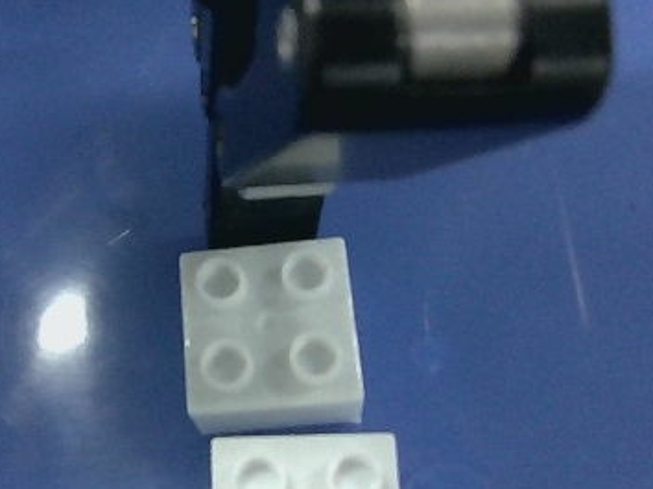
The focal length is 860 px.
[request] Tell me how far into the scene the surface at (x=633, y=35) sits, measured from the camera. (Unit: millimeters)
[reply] 207 millimeters.
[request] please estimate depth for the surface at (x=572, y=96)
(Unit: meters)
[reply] 0.072 meters.
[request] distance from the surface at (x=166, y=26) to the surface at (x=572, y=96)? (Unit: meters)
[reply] 0.154 meters.
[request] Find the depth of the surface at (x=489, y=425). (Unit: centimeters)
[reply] 17.0 centimeters.
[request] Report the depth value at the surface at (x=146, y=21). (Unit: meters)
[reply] 0.209 meters.
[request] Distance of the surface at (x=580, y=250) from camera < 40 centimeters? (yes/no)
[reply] Yes.
